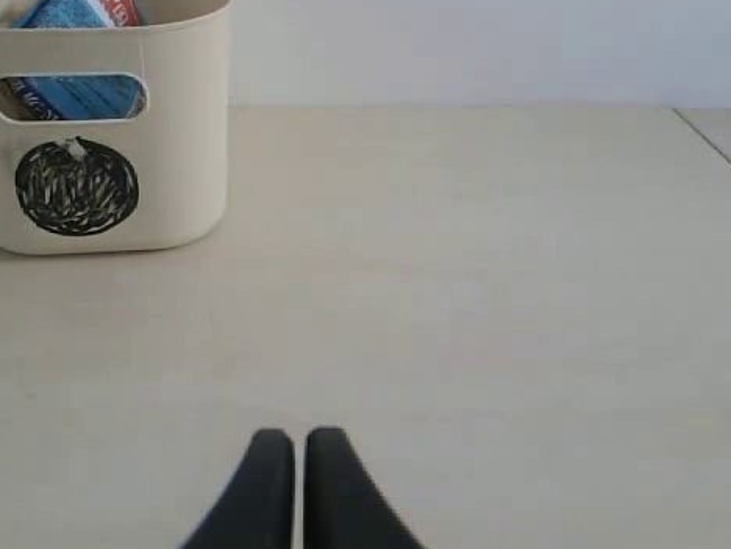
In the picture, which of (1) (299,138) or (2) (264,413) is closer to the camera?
(2) (264,413)

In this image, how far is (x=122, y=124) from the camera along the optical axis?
0.406 m

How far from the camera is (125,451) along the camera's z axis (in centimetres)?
34.0

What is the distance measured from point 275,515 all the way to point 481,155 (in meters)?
0.539

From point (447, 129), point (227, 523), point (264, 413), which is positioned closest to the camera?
point (227, 523)

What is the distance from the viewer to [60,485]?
1.057 feet

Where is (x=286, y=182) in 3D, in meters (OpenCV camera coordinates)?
(-0.057, -0.067, 0.554)

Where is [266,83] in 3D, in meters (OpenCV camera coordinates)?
(-0.084, -0.161, 0.647)

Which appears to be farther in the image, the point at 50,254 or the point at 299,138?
the point at 299,138

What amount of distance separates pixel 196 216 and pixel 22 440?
0.579ft

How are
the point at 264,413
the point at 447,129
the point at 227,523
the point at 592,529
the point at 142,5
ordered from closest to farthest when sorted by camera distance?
the point at 227,523 < the point at 592,529 < the point at 264,413 < the point at 142,5 < the point at 447,129

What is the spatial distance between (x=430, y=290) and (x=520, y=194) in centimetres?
14.1

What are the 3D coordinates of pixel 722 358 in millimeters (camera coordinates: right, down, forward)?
(185, 44, 419)

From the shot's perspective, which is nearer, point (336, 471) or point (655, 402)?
point (336, 471)

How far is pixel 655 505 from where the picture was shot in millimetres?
337

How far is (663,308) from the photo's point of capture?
45.3cm

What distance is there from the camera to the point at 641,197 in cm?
56.0

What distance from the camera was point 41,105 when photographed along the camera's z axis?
40.4cm

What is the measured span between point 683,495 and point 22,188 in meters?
0.366

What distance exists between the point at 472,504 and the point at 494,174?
12.12 inches

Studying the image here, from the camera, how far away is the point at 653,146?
0.632 m

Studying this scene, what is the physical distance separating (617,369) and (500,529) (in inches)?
4.98

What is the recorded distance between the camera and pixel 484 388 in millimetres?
389
